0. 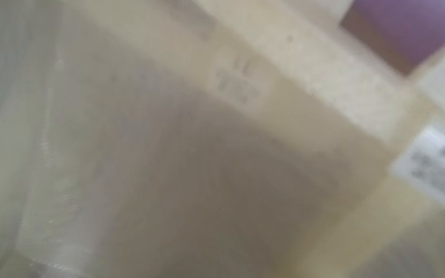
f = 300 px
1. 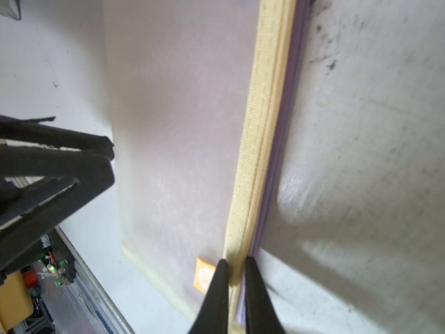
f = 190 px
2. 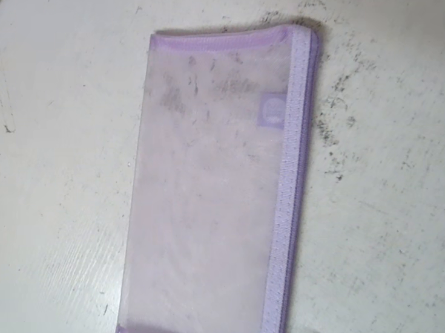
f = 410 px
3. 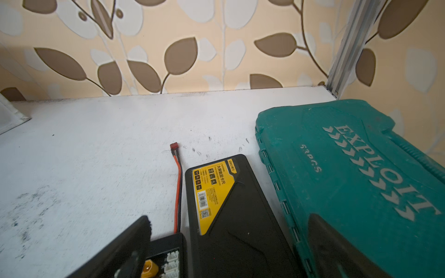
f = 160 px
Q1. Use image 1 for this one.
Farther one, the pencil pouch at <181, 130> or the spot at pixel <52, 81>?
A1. spot at pixel <52, 81>

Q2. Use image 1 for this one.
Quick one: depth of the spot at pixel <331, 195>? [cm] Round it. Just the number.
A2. 8

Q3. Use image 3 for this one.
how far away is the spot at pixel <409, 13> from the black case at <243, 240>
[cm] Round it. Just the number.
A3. 39

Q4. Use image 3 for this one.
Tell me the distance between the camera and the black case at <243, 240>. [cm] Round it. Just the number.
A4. 15

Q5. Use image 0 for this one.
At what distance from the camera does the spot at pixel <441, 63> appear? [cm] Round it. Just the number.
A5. 6

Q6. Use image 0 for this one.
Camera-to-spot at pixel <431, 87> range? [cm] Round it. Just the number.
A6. 6

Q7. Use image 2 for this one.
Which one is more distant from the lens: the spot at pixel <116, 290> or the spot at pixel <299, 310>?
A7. spot at pixel <116, 290>

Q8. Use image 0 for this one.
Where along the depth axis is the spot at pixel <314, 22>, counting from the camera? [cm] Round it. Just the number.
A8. 7

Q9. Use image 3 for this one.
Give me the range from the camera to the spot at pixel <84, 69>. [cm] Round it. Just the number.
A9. 42

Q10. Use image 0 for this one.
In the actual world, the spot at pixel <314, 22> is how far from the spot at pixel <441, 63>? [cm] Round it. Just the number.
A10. 3

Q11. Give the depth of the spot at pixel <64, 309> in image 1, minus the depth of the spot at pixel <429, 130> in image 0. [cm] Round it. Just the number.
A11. 43

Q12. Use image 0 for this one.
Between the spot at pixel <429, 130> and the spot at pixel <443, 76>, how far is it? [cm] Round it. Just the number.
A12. 1

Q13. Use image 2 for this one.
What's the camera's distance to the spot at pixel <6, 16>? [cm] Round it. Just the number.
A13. 36

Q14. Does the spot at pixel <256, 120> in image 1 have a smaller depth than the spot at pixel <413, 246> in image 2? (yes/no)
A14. yes

